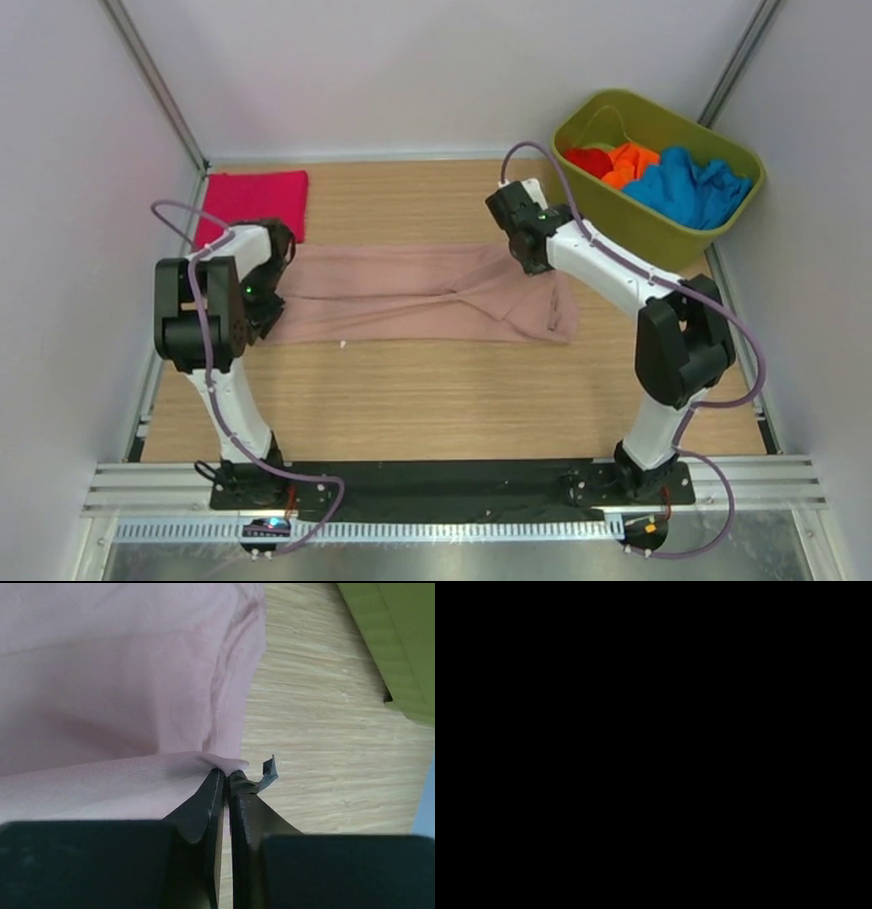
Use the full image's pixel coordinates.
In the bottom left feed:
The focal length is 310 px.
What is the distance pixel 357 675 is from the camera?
0.306 m

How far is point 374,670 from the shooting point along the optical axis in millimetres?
313

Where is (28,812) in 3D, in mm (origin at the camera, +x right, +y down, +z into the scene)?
(-129, 45, 215)

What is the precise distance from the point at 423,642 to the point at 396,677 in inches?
2.43

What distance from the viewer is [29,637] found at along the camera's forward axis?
19.4cm

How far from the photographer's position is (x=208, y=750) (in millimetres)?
259

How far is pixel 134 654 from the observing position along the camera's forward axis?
0.219 meters

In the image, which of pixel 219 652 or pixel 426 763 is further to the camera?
pixel 426 763

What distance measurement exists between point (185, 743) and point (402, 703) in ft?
0.734

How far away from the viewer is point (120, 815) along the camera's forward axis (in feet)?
0.768

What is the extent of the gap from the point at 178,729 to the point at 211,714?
31 mm

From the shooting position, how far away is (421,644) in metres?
0.222

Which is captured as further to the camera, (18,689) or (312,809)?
(312,809)

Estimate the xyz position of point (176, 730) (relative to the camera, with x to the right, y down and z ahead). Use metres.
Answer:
(-0.032, -0.012, 0.243)

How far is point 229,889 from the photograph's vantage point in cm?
31.8

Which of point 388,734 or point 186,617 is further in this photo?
point 388,734

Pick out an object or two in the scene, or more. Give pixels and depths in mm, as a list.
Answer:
- pink cloth (107, 669): 215 mm

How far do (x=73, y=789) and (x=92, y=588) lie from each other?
135 millimetres
